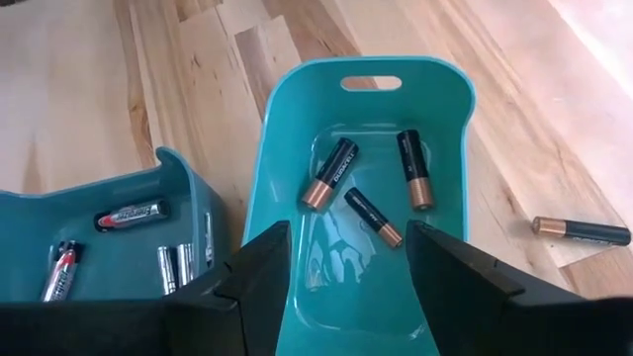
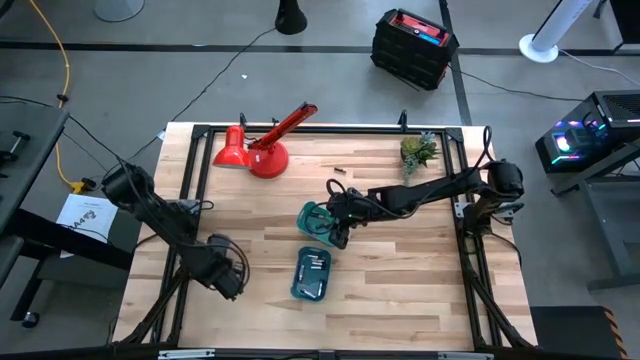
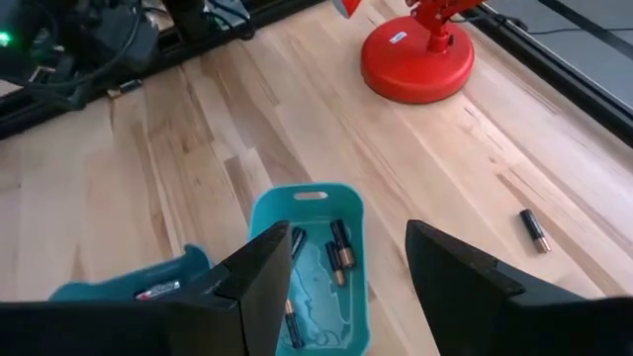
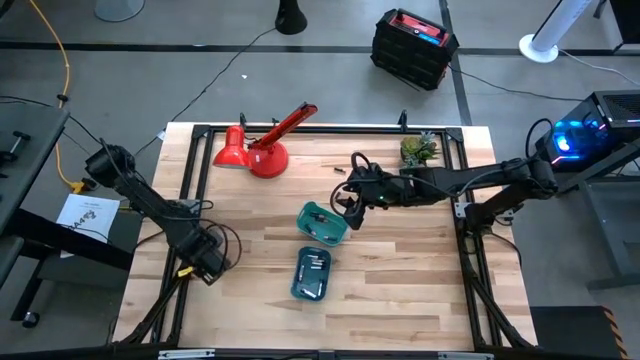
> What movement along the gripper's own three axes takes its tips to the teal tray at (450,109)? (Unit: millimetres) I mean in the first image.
Right by 58 millimeters / up by 31 millimeters / forward by 78 millimeters
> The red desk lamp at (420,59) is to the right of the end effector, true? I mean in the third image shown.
Yes
